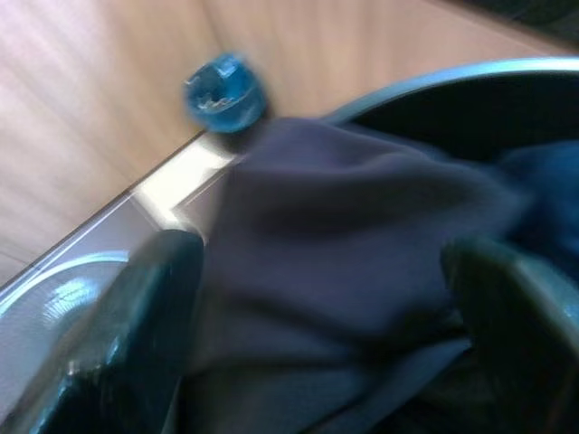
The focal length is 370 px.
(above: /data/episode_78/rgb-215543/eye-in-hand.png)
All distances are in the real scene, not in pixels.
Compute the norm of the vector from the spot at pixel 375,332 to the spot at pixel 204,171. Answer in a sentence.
A straight line from the spot at pixel 375,332 to the spot at pixel 204,171 would be 0.925 m long.
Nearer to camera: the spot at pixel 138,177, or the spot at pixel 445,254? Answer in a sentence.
Comparing how far the spot at pixel 138,177 and the spot at pixel 445,254 are from the camera, the nearer is the spot at pixel 445,254.
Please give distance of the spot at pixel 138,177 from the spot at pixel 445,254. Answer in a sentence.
The straight-line distance between the spot at pixel 138,177 and the spot at pixel 445,254 is 1.007 m.
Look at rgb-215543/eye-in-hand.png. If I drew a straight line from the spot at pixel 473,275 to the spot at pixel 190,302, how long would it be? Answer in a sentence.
Taking depth into account, the spot at pixel 473,275 and the spot at pixel 190,302 are 0.067 m apart.
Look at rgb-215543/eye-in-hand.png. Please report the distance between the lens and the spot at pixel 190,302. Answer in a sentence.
The camera sees the spot at pixel 190,302 at a depth of 0.089 m.
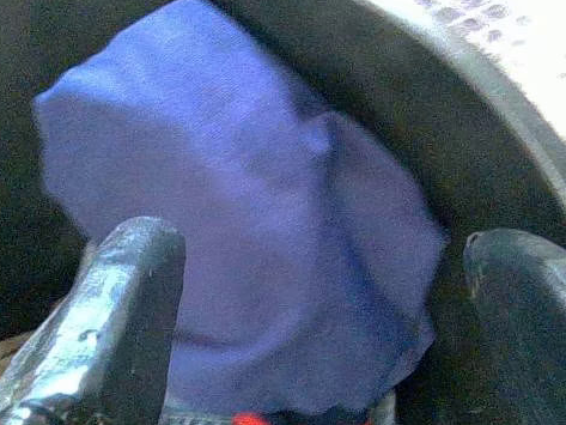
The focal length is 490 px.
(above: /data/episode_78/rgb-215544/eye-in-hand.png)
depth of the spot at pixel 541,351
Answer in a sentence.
The camera is separated from the spot at pixel 541,351 by 0.074 m.
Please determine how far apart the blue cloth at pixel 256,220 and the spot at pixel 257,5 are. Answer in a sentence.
A string stretched from the blue cloth at pixel 256,220 to the spot at pixel 257,5 would measure 0.065 m.
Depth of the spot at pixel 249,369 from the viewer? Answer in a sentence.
The distance from the camera to the spot at pixel 249,369 is 0.177 m.
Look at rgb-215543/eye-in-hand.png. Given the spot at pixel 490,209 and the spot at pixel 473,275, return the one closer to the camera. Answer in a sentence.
Of the spot at pixel 490,209 and the spot at pixel 473,275, nearest the camera position is the spot at pixel 473,275.
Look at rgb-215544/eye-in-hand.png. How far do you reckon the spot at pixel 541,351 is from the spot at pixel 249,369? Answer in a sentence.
The estimated distance from the spot at pixel 249,369 to the spot at pixel 541,351 is 0.121 m.
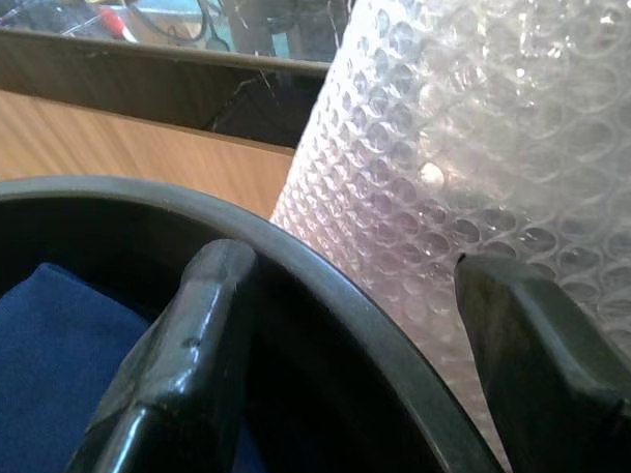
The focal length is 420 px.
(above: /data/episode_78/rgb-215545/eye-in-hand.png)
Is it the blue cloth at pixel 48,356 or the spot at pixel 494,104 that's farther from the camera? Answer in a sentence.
In terms of distance to the camera, between the blue cloth at pixel 48,356 and the spot at pixel 494,104 the larger belongs to the blue cloth at pixel 48,356.
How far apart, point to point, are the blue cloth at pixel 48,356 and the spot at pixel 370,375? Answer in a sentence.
Going straight from the blue cloth at pixel 48,356 to the spot at pixel 370,375 covers 0.093 m.
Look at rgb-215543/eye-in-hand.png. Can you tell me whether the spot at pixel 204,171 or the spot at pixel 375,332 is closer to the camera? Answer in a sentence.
Of the spot at pixel 204,171 and the spot at pixel 375,332, nearest the camera position is the spot at pixel 375,332.
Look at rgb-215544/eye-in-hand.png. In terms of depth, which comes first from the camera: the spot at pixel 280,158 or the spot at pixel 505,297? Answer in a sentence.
In the depth comparison of the spot at pixel 280,158 and the spot at pixel 505,297, the closer one is the spot at pixel 505,297.
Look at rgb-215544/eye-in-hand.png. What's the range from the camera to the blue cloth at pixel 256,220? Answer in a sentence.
Measured from the camera, the blue cloth at pixel 256,220 is 0.147 m away.
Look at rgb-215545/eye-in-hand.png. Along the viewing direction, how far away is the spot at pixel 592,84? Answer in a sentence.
The spot at pixel 592,84 appears at a camera distance of 0.084 m.
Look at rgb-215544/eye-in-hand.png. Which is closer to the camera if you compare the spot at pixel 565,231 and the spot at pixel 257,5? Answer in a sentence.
Measured from the camera, the closer of the spot at pixel 565,231 and the spot at pixel 257,5 is the spot at pixel 565,231.
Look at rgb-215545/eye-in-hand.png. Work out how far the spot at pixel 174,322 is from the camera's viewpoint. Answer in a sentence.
Looking through the camera, the spot at pixel 174,322 is about 0.067 m away.
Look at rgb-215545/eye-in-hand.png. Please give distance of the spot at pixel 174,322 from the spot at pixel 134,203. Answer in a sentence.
Taking depth into account, the spot at pixel 174,322 and the spot at pixel 134,203 are 0.066 m apart.
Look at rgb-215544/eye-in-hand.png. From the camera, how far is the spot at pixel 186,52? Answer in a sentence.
Measured from the camera, the spot at pixel 186,52 is 0.148 m away.
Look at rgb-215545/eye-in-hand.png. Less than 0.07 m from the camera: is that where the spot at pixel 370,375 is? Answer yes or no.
No
